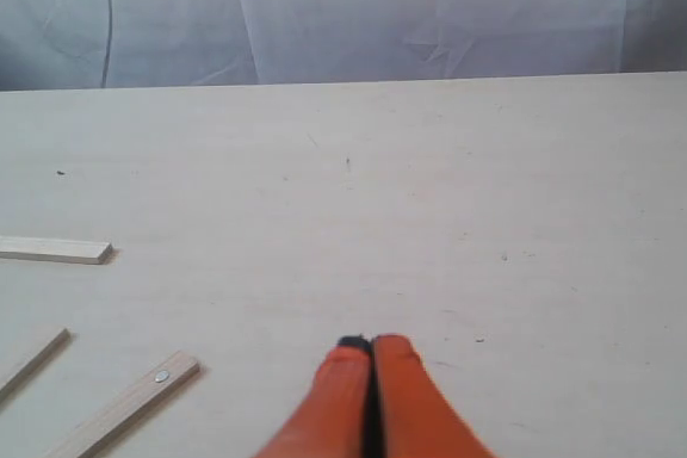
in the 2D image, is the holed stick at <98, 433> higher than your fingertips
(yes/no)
No.
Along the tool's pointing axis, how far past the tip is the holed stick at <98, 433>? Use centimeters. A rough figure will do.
Around 15 centimeters forward.
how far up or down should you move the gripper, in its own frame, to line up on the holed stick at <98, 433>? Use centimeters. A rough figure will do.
It's 14 centimeters down in the gripper's frame.
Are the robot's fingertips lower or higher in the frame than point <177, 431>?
In the frame, the robot's fingertips appear higher than point <177, 431>.
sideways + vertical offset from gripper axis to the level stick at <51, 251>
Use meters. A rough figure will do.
It's 0.24 meters left and 0.10 meters down.
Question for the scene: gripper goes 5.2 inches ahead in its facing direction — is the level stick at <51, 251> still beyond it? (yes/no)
yes
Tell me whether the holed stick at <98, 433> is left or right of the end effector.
Hmm, left.
